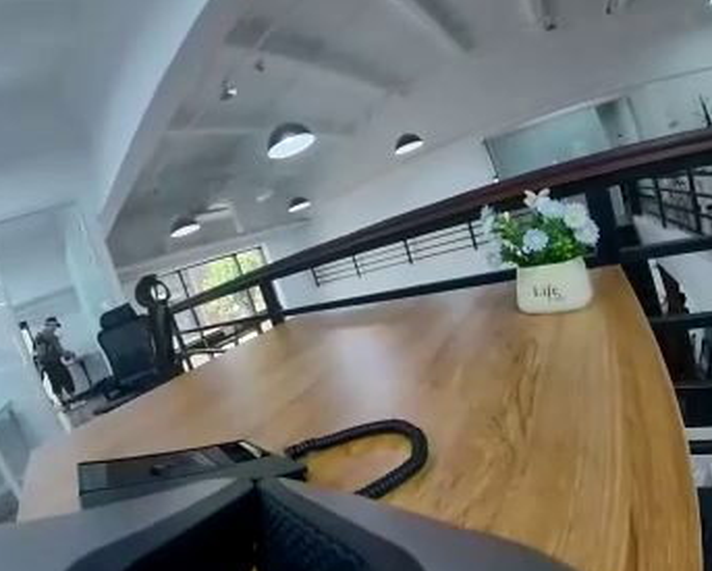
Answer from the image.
How far from the camera would you say the telephone @ [179, 470] is?
A: 128 millimeters B: 196 millimeters
B
Looking from the camera, how much further away is pixel [360, 69] than pixel [488, 420]?
A: 2083 millimeters B: 4103 millimeters C: 8080 millimeters
B
Depth to pixel [196, 441], please.
A: 787 millimeters B: 1566 millimeters C: 395 millimeters D: 199 millimeters
C
Find the depth of pixel [206, 173].
A: 509 millimeters B: 2399 millimeters C: 5207 millimeters D: 1105 millimeters
C
